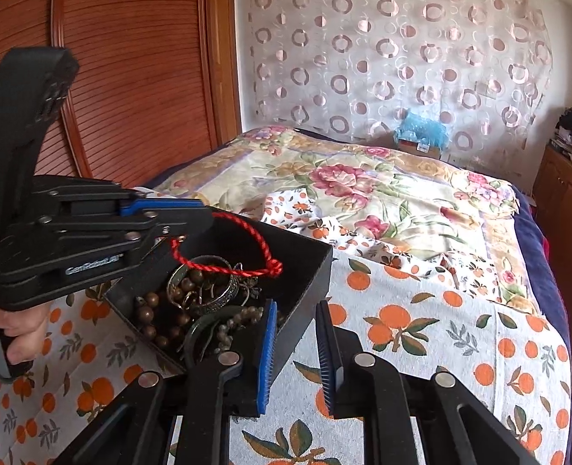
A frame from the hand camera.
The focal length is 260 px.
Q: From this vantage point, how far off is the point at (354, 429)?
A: 132 mm.
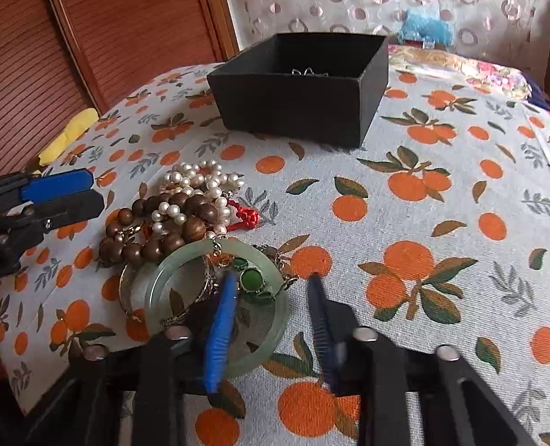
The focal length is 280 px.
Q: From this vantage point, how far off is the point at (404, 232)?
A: 145 mm.
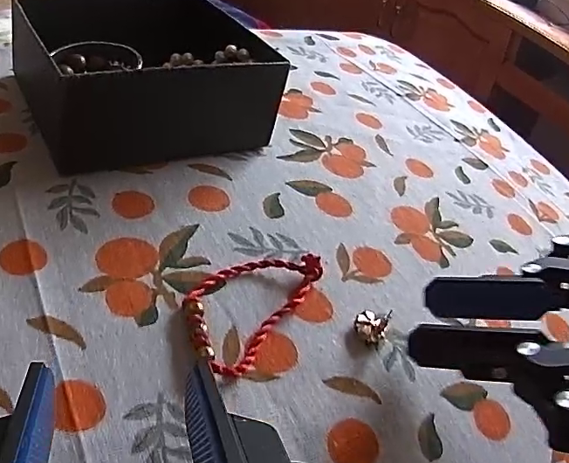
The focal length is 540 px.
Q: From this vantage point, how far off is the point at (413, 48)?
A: 1508 mm.
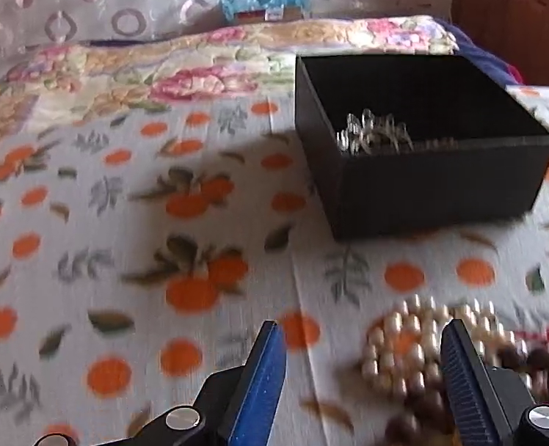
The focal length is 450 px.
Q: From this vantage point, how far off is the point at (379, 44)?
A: 1260 mm.
